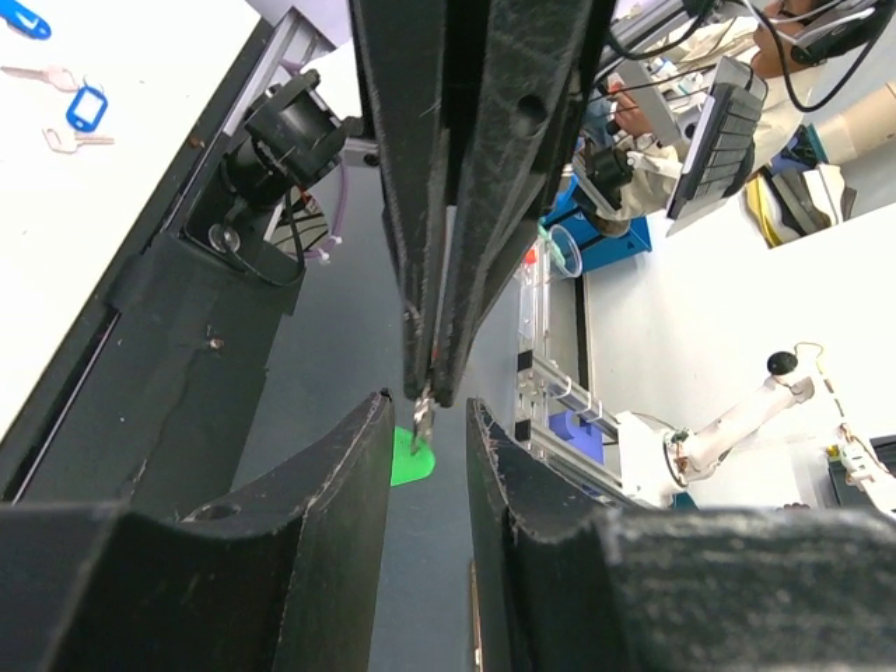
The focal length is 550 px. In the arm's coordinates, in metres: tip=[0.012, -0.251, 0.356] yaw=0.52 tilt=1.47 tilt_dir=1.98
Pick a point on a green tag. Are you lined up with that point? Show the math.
Green tag: at (409, 468)
Spot straight below the gripper: (424, 406)
Offset right in the image ≈ 0.005 m, after correcting for the viewing angle (in raw pixels, the point is left of the landing spot)
Offset up in the image ≈ -0.014 m
Image right, in the arm's axes = (cos(yaw), sin(yaw)) = (cos(0.52), sin(0.52)) = (0.868, 0.497)
Image up, in the arm's axes = (-sin(yaw), cos(yaw)) = (-0.497, 0.868)
Move = offset right × image right + offset up × image up = 0.005 × (0.868, 0.497) + (-0.014) × (-0.497, 0.868) = (0.011, -0.010) m
Goal = tip + move = (0.012, -0.251) + (0.011, -0.010) = (0.023, -0.261) m
Distance to move = √(0.011² + (-0.010)²) = 0.015 m
Lined up (within 0.02 m)? 0.015 < 0.02, so yes
